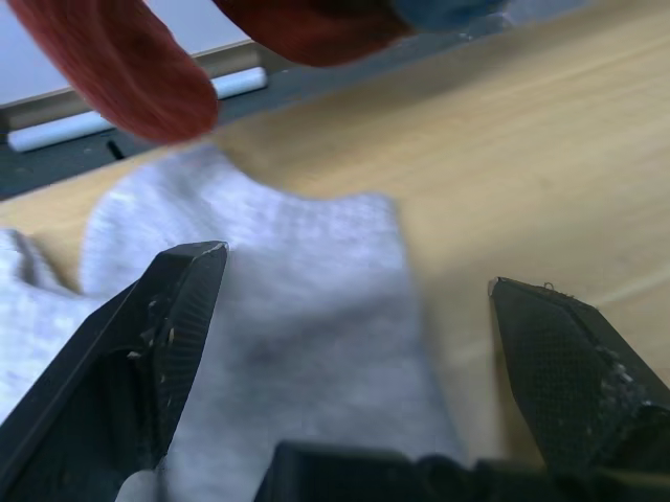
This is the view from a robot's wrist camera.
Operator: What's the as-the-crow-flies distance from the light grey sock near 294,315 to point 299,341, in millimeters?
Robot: 7 mm
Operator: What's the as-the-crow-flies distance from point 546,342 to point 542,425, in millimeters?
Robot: 16 mm
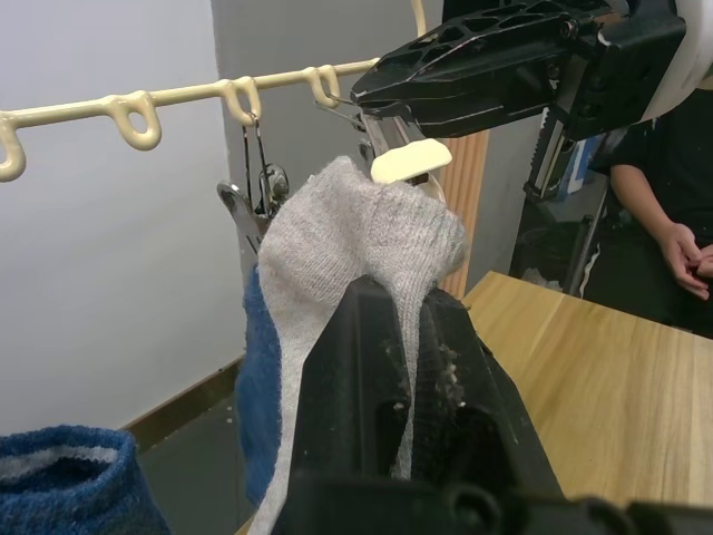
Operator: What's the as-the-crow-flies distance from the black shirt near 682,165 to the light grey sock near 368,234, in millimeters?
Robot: 1002 mm
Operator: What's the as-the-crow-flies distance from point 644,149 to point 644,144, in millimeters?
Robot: 11 mm
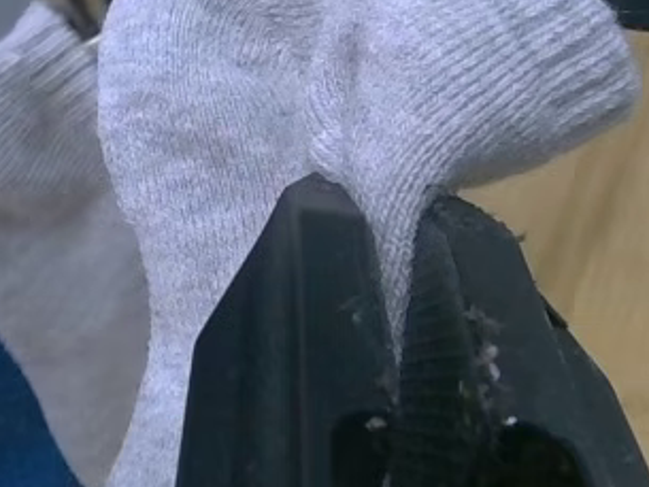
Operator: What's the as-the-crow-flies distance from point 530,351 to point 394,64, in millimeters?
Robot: 37 mm
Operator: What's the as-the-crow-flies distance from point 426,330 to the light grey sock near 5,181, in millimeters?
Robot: 124 mm
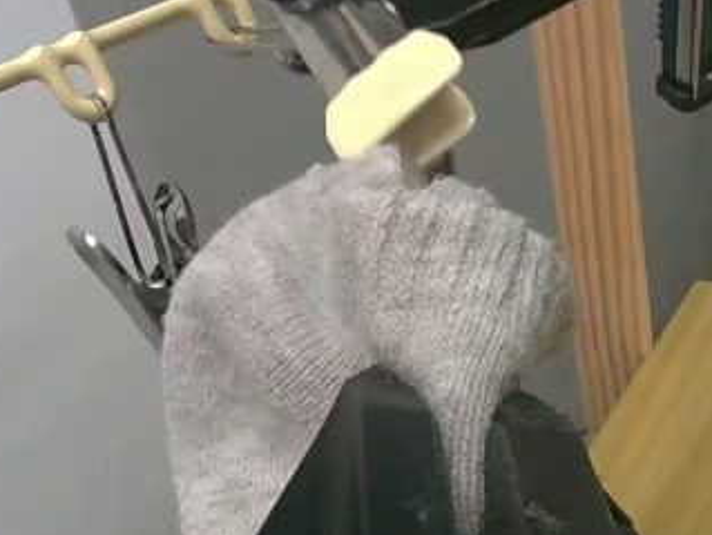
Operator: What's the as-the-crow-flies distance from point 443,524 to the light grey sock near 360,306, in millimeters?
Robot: 34 mm
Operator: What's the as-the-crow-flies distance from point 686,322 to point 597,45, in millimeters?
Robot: 170 mm
